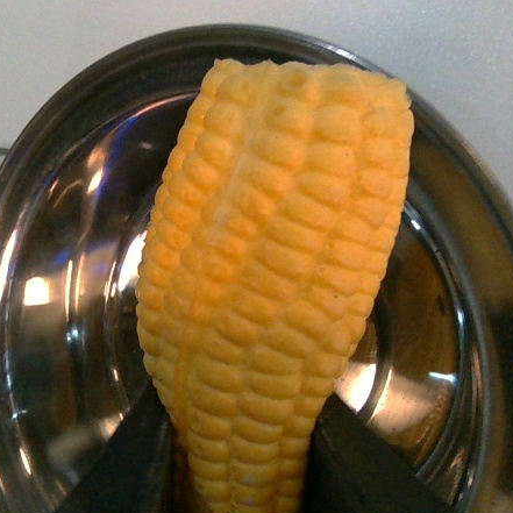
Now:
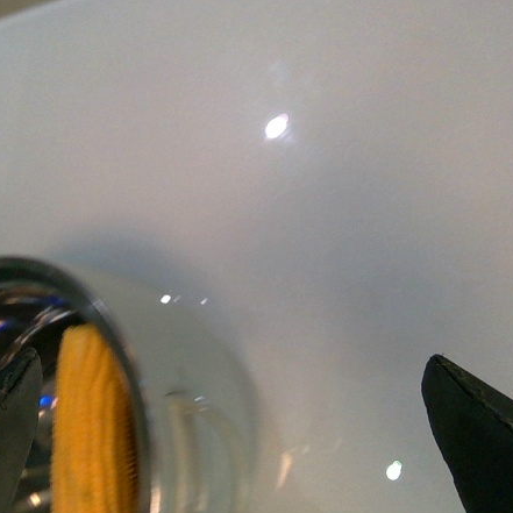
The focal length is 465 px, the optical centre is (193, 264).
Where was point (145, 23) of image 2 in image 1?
out of view
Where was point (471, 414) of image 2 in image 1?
on the gripper
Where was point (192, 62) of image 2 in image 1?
out of view
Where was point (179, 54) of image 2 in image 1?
out of view
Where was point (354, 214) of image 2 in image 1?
out of view
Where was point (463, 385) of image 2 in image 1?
on the gripper
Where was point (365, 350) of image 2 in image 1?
out of view
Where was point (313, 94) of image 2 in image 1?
out of view
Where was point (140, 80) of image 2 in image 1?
out of view
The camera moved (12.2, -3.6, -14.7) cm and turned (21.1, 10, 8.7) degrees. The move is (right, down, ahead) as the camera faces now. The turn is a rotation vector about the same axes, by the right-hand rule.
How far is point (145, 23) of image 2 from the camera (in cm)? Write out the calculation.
Same point in image 1: out of view, so can't triangulate
Depth ≈ 51.5 cm
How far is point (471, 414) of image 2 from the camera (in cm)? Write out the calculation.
Same point in image 1: it moves with the camera, so can't triangulate
Depth ≈ 8.4 cm
